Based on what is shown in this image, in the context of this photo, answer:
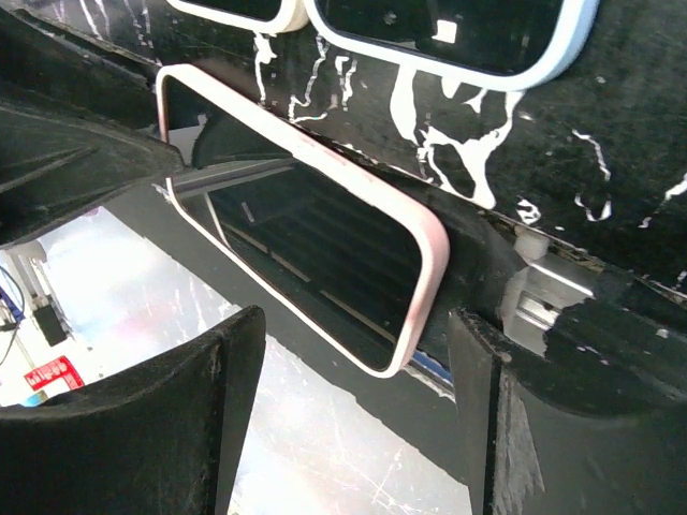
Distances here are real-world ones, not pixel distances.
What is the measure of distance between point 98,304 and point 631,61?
587mm

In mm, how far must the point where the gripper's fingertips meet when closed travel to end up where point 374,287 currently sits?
18

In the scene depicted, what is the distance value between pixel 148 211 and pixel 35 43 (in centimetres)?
12.4

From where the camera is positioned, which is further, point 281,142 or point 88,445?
point 281,142

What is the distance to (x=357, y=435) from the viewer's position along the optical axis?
24.5 cm

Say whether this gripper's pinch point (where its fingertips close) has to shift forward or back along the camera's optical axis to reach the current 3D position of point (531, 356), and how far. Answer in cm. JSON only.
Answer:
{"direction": "back", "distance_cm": 5.2}

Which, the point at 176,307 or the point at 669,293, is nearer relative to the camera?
the point at 669,293

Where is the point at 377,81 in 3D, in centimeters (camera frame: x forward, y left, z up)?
(13.8, -1.0, 5.2)

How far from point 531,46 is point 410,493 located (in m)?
0.22

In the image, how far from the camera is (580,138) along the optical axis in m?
0.10

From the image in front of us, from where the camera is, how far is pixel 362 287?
0.17 meters

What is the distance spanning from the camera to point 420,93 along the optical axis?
0.424 ft

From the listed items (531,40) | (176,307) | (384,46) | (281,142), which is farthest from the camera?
(176,307)

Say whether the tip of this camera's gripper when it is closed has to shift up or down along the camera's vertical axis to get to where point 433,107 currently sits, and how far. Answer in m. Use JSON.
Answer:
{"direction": "up", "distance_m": 0.061}

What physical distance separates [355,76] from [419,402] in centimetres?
13.0

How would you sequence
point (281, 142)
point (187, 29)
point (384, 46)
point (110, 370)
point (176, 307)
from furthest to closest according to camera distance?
point (110, 370)
point (176, 307)
point (187, 29)
point (281, 142)
point (384, 46)

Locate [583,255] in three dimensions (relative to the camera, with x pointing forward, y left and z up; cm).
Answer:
(12.0, -6.4, 0.0)

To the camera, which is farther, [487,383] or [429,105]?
[429,105]

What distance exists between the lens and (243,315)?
0.441 ft

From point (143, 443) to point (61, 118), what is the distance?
14.9 centimetres

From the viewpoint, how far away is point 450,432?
0.19 meters

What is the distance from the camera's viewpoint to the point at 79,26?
0.865 ft

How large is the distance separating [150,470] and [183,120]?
0.17m

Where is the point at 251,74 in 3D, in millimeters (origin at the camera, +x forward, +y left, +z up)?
(178, 34, 69)

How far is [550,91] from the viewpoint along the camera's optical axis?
10.4 centimetres

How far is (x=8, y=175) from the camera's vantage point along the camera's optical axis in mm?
182

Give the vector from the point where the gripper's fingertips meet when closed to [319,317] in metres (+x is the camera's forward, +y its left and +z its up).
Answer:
(0.045, 0.013, -0.006)
